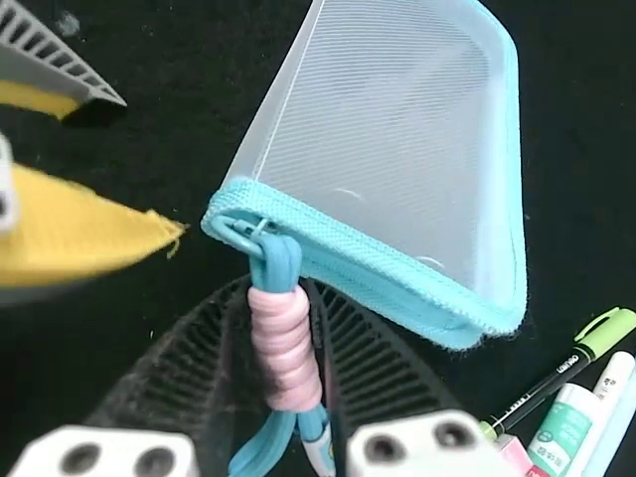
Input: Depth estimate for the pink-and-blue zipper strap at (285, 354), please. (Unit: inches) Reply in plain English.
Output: It's 4.4 in away.
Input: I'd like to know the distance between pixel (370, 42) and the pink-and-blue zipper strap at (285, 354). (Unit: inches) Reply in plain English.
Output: I get 7.6 in.
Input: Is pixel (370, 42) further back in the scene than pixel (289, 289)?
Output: Yep.
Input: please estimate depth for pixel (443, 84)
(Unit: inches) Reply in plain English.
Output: 10.0 in, roughly.
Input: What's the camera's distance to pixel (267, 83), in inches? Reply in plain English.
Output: I'd say 9.4 in.
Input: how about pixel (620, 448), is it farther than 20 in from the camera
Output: Nope.
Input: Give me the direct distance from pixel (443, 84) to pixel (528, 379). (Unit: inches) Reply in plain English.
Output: Around 6.6 in.
